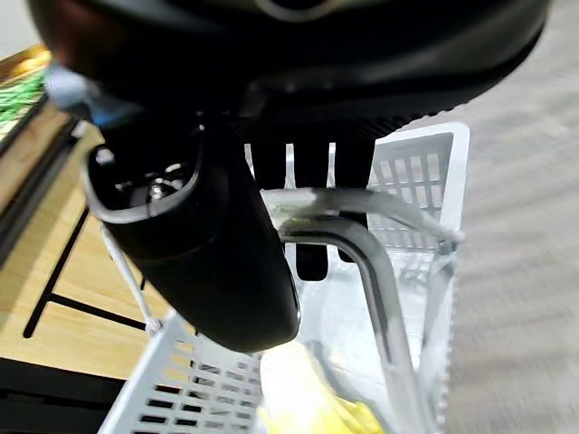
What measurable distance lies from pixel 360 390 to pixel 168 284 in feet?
1.093

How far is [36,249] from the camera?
50.9 cm

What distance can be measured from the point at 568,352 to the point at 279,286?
0.684m

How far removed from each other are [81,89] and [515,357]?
717 mm

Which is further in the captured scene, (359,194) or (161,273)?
(359,194)

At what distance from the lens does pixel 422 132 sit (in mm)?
271

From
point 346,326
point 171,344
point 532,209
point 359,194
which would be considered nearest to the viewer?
point 359,194

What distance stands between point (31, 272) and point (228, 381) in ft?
1.480

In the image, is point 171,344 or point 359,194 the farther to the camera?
point 171,344

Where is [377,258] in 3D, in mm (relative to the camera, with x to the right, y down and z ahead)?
(35, 13, 105)

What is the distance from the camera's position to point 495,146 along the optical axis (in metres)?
0.833

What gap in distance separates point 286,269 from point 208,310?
0.082 ft

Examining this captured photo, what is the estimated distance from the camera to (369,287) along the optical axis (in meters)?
0.112

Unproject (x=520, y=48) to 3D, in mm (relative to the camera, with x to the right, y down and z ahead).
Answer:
(40, -31, 46)

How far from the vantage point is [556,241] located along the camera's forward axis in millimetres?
598

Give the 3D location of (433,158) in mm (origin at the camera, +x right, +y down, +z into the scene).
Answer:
(152, -70, 284)

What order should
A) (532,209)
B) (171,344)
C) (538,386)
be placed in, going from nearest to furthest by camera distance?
(171,344) → (538,386) → (532,209)

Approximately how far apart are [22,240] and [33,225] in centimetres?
3.9

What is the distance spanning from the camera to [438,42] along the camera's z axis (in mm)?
43

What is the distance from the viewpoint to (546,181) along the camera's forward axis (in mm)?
692

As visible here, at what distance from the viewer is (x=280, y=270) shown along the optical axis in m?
0.079

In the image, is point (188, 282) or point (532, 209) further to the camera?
point (532, 209)

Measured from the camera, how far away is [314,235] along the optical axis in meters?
0.102
